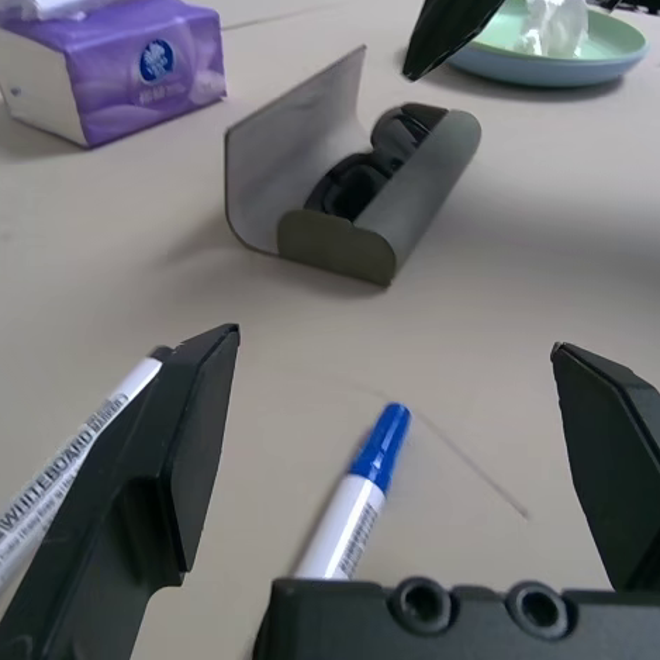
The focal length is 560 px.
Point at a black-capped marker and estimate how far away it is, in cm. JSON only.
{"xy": [33, 512], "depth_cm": 15.0}
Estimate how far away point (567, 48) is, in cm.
45.9
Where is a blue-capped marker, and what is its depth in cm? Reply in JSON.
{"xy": [359, 498], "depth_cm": 16.0}
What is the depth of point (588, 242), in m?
0.275
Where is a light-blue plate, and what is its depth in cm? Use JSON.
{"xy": [553, 72], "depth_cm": 42.1}
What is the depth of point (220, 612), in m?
0.143
